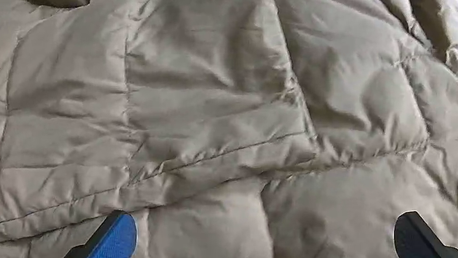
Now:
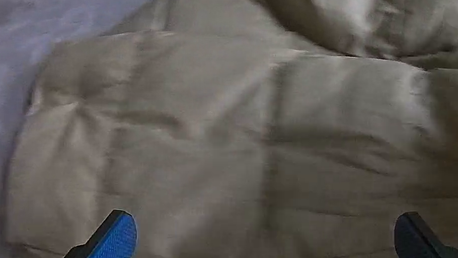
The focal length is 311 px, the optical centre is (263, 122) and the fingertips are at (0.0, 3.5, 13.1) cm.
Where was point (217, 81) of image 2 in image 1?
out of view
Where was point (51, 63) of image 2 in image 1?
out of view
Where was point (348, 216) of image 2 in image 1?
[55, 167]
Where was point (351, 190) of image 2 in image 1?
[52, 140]
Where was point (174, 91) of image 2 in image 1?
out of view
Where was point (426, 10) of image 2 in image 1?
out of view
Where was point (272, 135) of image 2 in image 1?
[7, 107]
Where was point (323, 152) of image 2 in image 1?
[36, 108]
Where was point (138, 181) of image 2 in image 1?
out of view
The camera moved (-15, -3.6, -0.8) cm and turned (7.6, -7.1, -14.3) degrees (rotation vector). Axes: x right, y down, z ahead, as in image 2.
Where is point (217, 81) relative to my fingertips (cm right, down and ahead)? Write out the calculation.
In image 1: out of view, so can't triangulate
Estimated depth ≈ 19.0 cm
Right of the camera = (x − centre x) × depth ÷ focal length = (217 − 263) × 19.0 ÷ 311 = -2.8 cm
Down from the camera = (y − centre y) × depth ÷ focal length = (81 − 122) × 19.0 ÷ 311 = -2.5 cm
From the fingertips = (right, down, depth) − fingertips = (-2.8, -2.5, 19.0) − (0.0, 3.5, 13.1) = (-2.8, -6.0, 5.9) cm
Would the fingertips close on that exact spot? no
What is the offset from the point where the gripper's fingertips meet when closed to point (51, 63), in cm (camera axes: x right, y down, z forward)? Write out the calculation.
In image 1: out of view, so can't triangulate
Estimated depth ≈ 20.4 cm
Right of the camera ≈ -17.0 cm
Down from the camera ≈ -4.8 cm
From the fingertips = (right, down, depth) − fingertips = (-17.0, -4.8, 20.4) − (0.0, 3.5, 13.1) = (-17.0, -8.3, 7.3) cm
Would the fingertips close on that exact spot? no
